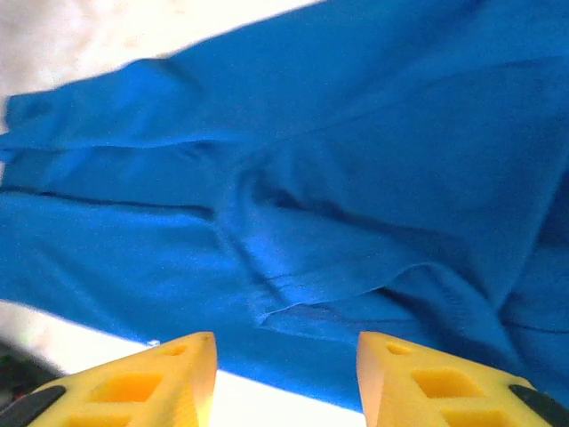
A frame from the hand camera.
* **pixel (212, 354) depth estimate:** 89 mm.
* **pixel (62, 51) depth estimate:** 390 mm.
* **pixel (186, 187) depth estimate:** 271 mm.
